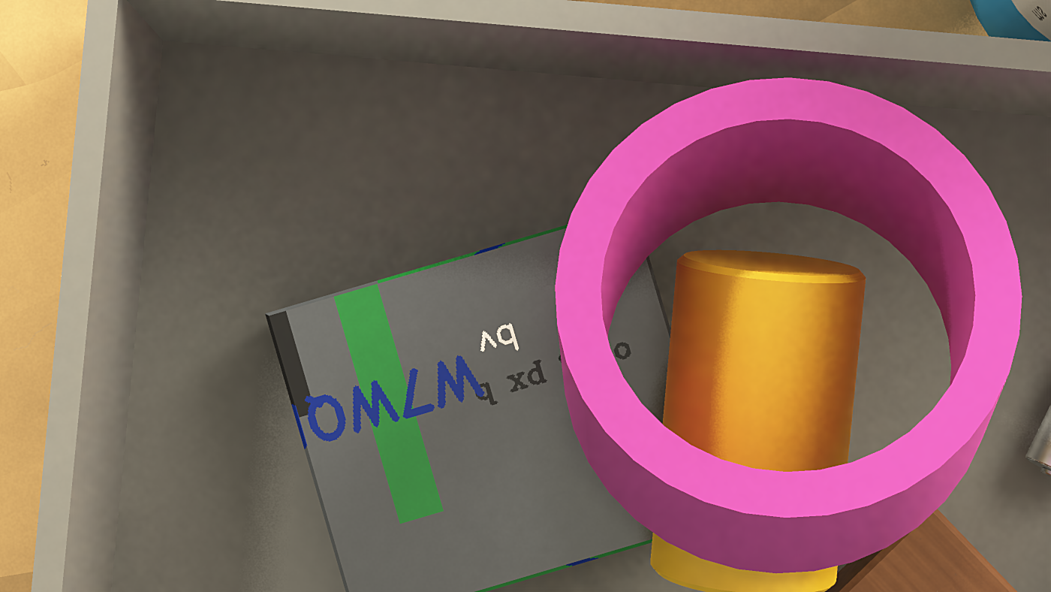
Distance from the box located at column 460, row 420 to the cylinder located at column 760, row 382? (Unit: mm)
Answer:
about 81 mm
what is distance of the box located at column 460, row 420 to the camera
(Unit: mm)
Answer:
about 629 mm
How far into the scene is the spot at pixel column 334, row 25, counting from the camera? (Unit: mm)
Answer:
about 611 mm
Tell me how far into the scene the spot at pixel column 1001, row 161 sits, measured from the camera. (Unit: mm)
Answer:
about 659 mm
